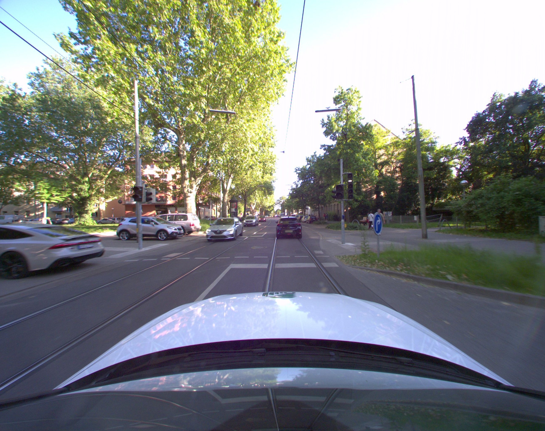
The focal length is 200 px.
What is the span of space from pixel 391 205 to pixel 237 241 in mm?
28914

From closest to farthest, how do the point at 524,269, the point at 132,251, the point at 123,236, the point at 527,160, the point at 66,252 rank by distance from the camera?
the point at 524,269 < the point at 66,252 < the point at 132,251 < the point at 123,236 < the point at 527,160

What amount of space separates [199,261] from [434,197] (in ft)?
127

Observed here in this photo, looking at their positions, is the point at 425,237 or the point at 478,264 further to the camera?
the point at 425,237

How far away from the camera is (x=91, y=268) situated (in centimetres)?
635

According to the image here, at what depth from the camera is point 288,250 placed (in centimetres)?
865

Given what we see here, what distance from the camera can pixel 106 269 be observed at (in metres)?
6.16

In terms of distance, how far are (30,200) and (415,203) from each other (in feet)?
283

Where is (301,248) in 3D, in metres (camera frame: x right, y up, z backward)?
(1.14, -1.52, -9.17)

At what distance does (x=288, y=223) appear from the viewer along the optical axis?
42.0 ft

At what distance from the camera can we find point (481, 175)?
30.9m

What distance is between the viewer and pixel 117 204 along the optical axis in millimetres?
58694

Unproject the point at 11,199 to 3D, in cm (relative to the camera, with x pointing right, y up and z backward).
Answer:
(-6155, 341, -4732)

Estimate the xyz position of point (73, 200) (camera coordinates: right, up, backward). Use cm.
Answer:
(-3480, 235, -3502)

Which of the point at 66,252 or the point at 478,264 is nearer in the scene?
the point at 478,264

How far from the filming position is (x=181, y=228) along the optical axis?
48.1 ft

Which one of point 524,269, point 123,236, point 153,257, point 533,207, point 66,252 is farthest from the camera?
point 123,236

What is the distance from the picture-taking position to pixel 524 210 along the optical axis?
10.7m

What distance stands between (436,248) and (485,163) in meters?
30.1

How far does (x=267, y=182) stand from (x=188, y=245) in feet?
148

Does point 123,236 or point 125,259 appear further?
point 123,236

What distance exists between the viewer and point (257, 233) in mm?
17411

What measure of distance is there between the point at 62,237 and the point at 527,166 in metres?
36.3
